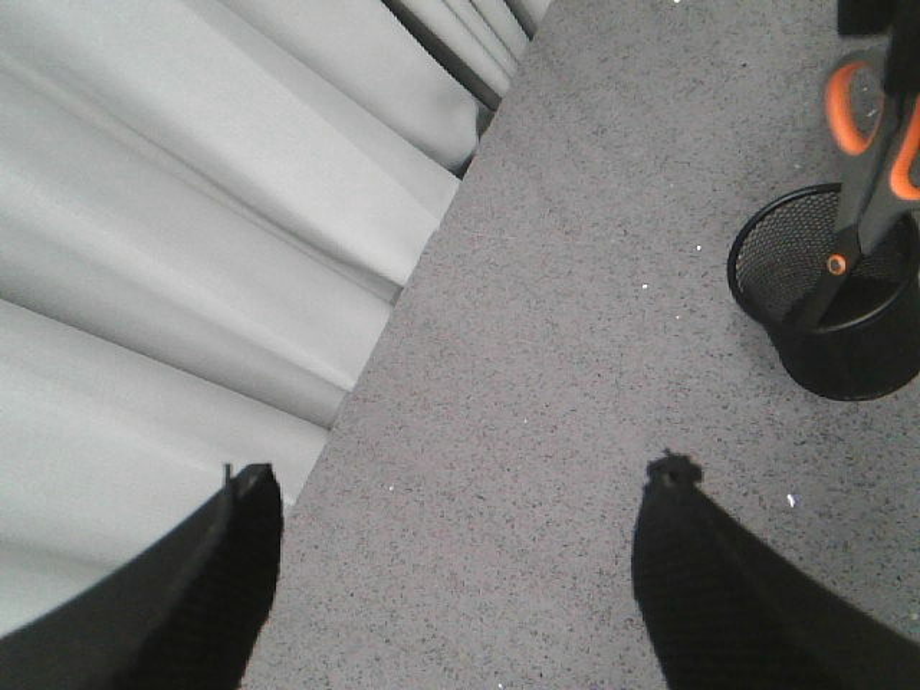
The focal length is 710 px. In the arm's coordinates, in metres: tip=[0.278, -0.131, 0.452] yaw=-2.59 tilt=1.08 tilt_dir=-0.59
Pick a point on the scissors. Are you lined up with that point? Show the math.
Scissors: pixel (880, 193)
Where the gripper would land, going straight down: below the image
Gap right in the image ≈ 0.081 m
Gap up in the image ≈ 0.200 m
Image right, in the arm's axes = (cos(yaw), sin(yaw)) = (cos(-2.59), sin(-2.59)) = (-0.852, -0.524)
Image up, in the arm's axes = (-sin(yaw), cos(yaw)) = (0.524, -0.852)
Move = gap right * image right + gap up * image up = 0.081 * (-0.852, -0.524) + 0.200 * (0.524, -0.852) = (0.036, -0.213) m
Goal = tip + move = (0.278, -0.131) + (0.036, -0.213) = (0.314, -0.344) m
Length of the move = sqrt(0.036^2 + (-0.213)^2) = 0.216 m
Lined up (within 0.02 m)? 0.216 >= 0.02, so no
